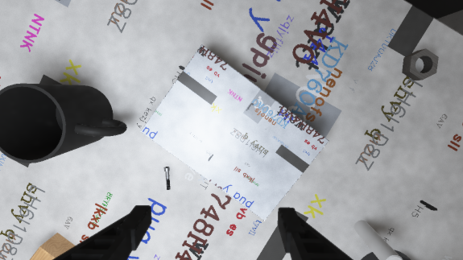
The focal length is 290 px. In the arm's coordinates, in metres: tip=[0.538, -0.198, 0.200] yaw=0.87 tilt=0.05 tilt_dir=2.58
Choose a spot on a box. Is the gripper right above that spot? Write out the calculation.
Box: pixel (233, 134)
Spot straight below the gripper: (226, 149)
Error right in the picture ≈ 0.008 m
Error up in the picture ≈ 0.017 m
Picture right, in the arm's axes = (cos(yaw), sin(yaw)) = (cos(0.87), sin(0.87)) = (0.645, 0.764)
Picture up, in the arm's axes = (-sin(yaw), cos(yaw)) = (-0.764, 0.645)
Move = error right × picture right + error up × picture up = 0.008 × (0.645, 0.764) + 0.017 × (-0.764, 0.645) = (-0.008, 0.017) m
Goal = tip + move = (0.538, -0.198) + (-0.008, 0.017) = (0.530, -0.181) m
Length of the move = √((-0.008)² + 0.017²) = 0.019 m
Lined up (within 0.02 m)? 0.019 < 0.02, so yes
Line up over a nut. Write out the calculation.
Nut: pixel (427, 64)
Spot straight below the gripper: (226, 149)
Error right in the picture ≈ 0.244 m
Error up in the picture ≈ 0.100 m
Picture right, in the arm's axes = (cos(yaw), sin(yaw)) = (cos(0.87), sin(0.87)) = (0.645, 0.764)
Picture up, in the arm's axes = (-sin(yaw), cos(yaw)) = (-0.764, 0.645)
Move = error right × picture right + error up × picture up = 0.244 × (0.645, 0.764) + 0.100 × (-0.764, 0.645) = (0.081, 0.251) m
Goal = tip + move = (0.538, -0.198) + (0.081, 0.251) = (0.619, 0.053) m
Length of the move = √(0.081² + 0.251²) = 0.264 m
Lined up to begin with (within 0.02 m)? 0.264 ≥ 0.02, so no
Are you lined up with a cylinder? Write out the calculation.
Cylinder: pixel (378, 246)
Spot straight below the gripper: (226, 149)
Error right in the picture ≈ 0.175 m
Error up in the picture ≈ -0.109 m
Picture right, in the arm's axes = (cos(yaw), sin(yaw)) = (cos(0.87), sin(0.87)) = (0.645, 0.764)
Picture up, in the arm's axes = (-sin(yaw), cos(yaw)) = (-0.764, 0.645)
Move = error right × picture right + error up × picture up = 0.175 × (0.645, 0.764) + (-0.109) × (-0.764, 0.645) = (0.196, 0.063) m
Goal = tip + move = (0.538, -0.198) + (0.196, 0.063) = (0.734, -0.135) m
Length of the move = √(0.196² + 0.063²) = 0.206 m
Lined up (within 0.02 m)? 0.206 ≥ 0.02, so no
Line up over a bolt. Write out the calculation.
Bolt: pixel (167, 177)
Spot straight below the gripper: (226, 149)
Error right in the picture ≈ -0.078 m
Error up in the picture ≈ -0.050 m
Picture right, in the arm's axes = (cos(yaw), sin(yaw)) = (cos(0.87), sin(0.87)) = (0.645, 0.764)
Picture up, in the arm's axes = (-sin(yaw), cos(yaw)) = (-0.764, 0.645)
Move = error right × picture right + error up × picture up = -0.078 × (0.645, 0.764) + (-0.050) × (-0.764, 0.645) = (-0.012, -0.092) m
Goal = tip + move = (0.538, -0.198) + (-0.012, -0.092) = (0.526, -0.290) m
Length of the move = √((-0.012)² + (-0.092)²) = 0.093 m
Lined up to begin with (within 0.02 m)? 0.093 ≥ 0.02, so no
